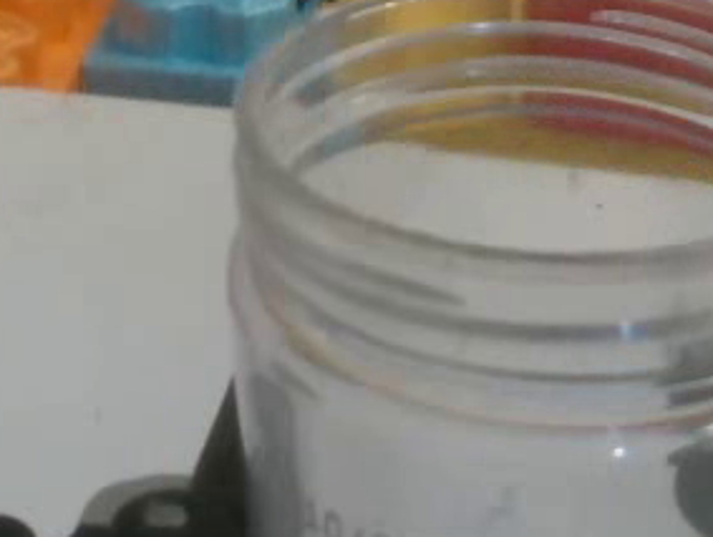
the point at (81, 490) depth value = 46.7 centimetres.
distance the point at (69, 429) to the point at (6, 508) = 4.1 centimetres.
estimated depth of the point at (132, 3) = 93.8 centimetres.
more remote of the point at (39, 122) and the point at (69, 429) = The point at (39, 122).
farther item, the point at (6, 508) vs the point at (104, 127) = The point at (104, 127).
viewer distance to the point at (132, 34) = 94.5 centimetres.
